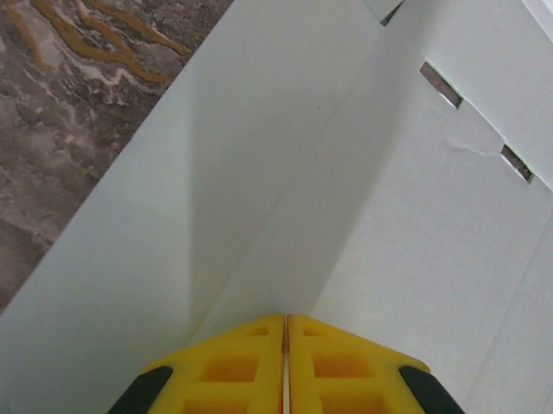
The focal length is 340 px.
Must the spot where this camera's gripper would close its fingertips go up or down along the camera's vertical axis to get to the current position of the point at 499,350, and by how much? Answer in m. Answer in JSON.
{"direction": "down", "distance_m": 0.020}

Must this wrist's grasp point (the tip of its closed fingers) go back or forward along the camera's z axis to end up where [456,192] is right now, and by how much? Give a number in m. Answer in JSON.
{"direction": "forward", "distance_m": 0.026}

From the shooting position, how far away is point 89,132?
7.8 cm

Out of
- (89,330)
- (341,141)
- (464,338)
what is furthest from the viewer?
(464,338)

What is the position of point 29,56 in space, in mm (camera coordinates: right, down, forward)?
(-55, -33, 74)

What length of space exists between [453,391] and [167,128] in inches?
5.13

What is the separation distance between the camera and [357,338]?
0.075 metres

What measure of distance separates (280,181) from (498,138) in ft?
0.289

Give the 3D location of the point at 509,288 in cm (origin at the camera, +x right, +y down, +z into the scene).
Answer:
(8.8, 3.1, 13.0)

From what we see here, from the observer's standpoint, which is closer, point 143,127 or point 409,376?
point 409,376

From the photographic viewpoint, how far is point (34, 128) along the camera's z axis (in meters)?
0.074

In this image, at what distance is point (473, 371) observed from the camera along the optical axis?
124 millimetres

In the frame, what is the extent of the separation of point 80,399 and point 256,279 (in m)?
0.050

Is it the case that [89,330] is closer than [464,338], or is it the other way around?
[89,330]

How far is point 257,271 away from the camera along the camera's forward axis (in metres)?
0.094

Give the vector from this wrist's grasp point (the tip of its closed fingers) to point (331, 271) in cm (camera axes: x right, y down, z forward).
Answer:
(1.4, -1.6, 0.9)

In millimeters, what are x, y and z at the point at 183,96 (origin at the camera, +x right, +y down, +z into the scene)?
(-25, -28, 85)

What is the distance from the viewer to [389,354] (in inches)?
2.65

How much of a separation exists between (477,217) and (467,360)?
0.173ft

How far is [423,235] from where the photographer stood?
114 mm

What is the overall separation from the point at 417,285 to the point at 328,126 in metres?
0.061

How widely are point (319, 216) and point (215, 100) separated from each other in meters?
0.043

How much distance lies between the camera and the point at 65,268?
0.078 meters

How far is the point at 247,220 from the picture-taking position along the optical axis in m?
0.092

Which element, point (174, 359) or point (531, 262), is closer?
point (174, 359)

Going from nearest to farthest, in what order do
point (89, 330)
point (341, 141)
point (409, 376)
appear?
point (409, 376), point (89, 330), point (341, 141)

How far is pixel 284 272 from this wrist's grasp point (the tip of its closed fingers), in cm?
1.7
